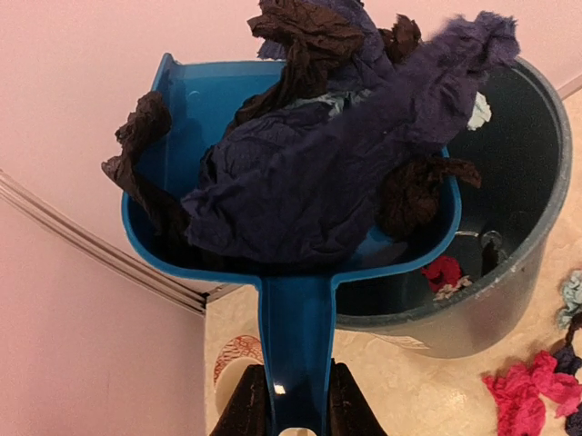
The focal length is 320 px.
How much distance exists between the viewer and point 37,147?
393 mm

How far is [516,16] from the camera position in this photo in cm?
32.7

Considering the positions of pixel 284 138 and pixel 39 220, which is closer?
pixel 284 138

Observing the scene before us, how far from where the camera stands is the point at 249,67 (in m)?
0.133

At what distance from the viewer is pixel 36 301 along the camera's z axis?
1.299ft

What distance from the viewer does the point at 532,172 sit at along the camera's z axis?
0.215 meters

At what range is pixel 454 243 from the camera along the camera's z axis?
40.9 centimetres

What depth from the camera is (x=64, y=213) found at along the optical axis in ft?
1.616

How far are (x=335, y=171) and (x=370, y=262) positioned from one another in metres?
0.042

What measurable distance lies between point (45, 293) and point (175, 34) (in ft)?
1.479

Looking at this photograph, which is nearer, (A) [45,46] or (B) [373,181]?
(B) [373,181]

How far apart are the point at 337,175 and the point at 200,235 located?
4.3 centimetres

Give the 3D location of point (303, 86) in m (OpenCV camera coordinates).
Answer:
(0.004, -0.042, 0.098)

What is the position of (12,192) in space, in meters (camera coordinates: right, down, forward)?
(-0.499, -0.047, 0.420)

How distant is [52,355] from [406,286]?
1.785 ft

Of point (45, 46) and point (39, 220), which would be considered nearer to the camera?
point (45, 46)

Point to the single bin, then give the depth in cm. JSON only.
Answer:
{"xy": [546, 119], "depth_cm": 15.0}

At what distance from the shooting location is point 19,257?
0.401m
